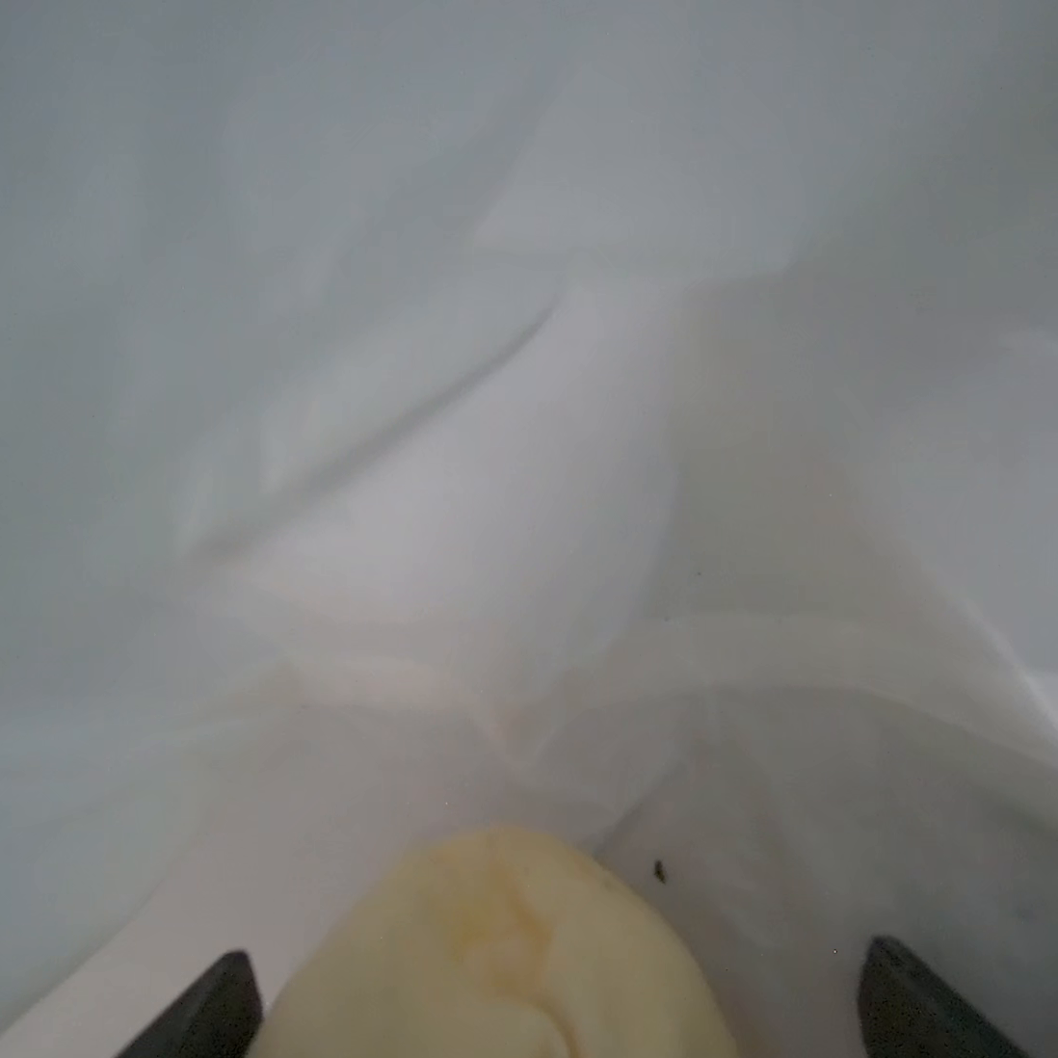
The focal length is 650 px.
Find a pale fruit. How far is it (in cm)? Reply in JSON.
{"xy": [583, 1045], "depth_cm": 7.9}
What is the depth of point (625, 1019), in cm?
8.0
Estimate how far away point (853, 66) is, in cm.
12.1
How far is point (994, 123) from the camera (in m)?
0.106
